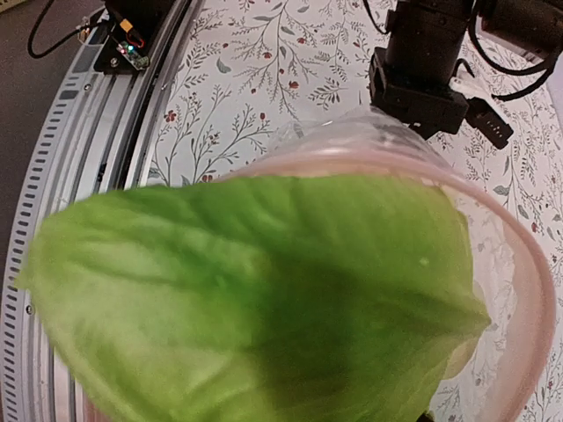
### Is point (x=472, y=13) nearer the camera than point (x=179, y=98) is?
yes

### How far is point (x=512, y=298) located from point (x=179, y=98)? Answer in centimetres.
About 49.2 centimeters, straight-line.

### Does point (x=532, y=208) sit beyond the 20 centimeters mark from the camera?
yes

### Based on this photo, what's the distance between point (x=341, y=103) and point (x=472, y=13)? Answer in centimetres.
About 20.2 centimeters.

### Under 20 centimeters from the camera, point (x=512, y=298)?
no

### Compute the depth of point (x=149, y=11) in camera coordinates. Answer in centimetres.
31.4 centimeters.

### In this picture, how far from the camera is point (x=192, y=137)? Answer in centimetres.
I'd estimate 30.8 centimeters.

